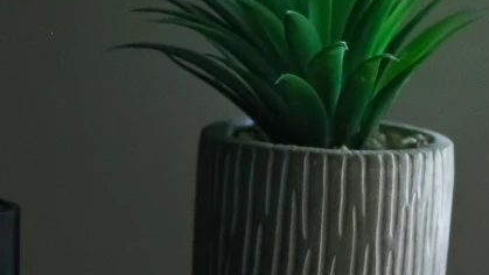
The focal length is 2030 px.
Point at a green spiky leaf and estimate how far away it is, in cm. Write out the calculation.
Location: (356, 100)
Edges: (339, 145), (375, 56)
Size in pixels = √((375 − 339)² + (145 − 56)²) = 96 px
True size ≈ 4.5 cm
Depth = focal length × true size ÷ size in pixels = 2030 × 4.5 ÷ 96 = 95.2 cm
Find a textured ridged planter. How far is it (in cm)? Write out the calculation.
Location: (316, 248)
Edges: (195, 262), (447, 232)
Size in pixels = √((447 − 195)² + (262 − 232)²) = 254 px
True size ≈ 11.9 cm
Depth = focal length × true size ÷ size in pixels = 2030 × 11.9 ÷ 254 = 95.1 cm
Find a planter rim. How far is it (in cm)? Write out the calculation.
Location: (242, 124)
Edges: (202, 133), (452, 145)
Size in pixels = √((452 − 202)² + (145 − 133)²) = 250 px
True size ≈ 12.2 cm
Depth = focal length × true size ÷ size in pixels = 2030 × 12.2 ÷ 250 = 99.1 cm
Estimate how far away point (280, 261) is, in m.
0.944
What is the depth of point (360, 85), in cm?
95.0
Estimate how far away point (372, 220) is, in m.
0.943
